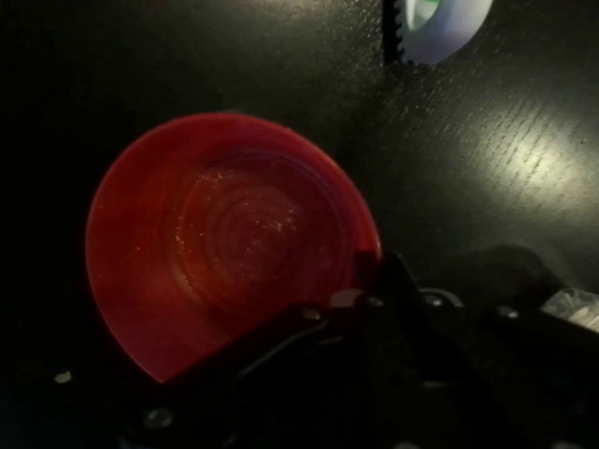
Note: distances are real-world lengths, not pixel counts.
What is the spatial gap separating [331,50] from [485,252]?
0.463ft

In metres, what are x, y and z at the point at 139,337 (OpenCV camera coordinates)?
(-0.065, 0.046, 0.185)

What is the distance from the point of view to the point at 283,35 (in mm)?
221

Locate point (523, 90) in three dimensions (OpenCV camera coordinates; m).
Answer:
(0.118, -0.071, 0.243)

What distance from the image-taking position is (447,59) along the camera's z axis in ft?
0.77

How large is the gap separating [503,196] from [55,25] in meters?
0.24

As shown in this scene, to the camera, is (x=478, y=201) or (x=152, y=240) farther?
(x=478, y=201)

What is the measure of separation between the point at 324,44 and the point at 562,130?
0.14 metres

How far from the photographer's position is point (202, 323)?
8.02 inches

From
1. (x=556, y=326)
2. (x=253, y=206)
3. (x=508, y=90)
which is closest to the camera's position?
(x=556, y=326)

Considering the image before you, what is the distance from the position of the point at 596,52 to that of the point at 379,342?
23.1 centimetres

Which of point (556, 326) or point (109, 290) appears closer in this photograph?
point (556, 326)

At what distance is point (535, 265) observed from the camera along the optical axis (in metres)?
0.27

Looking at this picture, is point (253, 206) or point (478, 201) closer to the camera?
point (253, 206)

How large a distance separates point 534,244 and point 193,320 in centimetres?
19.5

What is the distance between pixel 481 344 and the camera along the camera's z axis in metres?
0.10

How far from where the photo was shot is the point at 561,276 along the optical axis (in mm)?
272

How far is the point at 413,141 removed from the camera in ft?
0.79

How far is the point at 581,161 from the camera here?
0.26 m

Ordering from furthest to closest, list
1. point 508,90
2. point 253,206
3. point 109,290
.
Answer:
point 508,90, point 253,206, point 109,290

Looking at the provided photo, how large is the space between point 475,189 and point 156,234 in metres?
0.17

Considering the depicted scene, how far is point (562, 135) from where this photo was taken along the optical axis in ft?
0.83

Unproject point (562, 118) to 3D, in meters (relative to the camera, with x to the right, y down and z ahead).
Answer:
(0.143, -0.057, 0.250)
